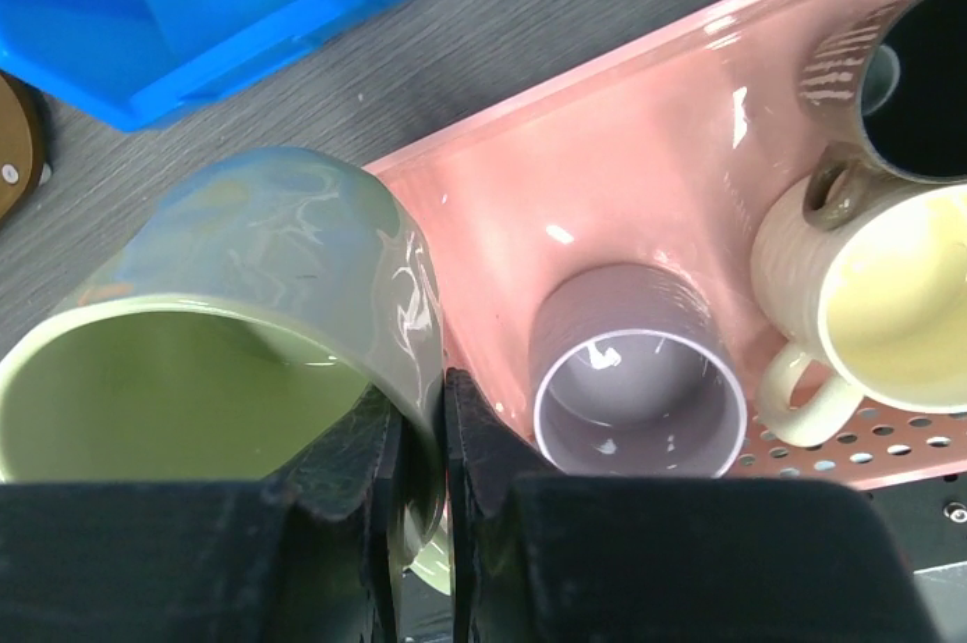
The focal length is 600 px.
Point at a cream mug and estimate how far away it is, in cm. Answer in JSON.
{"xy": [888, 294], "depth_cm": 30.1}
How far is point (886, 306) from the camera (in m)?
0.302
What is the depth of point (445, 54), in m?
0.319
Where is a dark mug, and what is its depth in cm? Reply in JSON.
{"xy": [913, 78], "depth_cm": 25.8}
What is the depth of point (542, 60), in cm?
30.9
